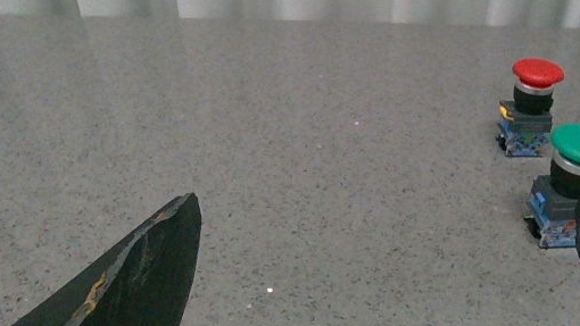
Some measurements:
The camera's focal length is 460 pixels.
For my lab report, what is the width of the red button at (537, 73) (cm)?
3.7
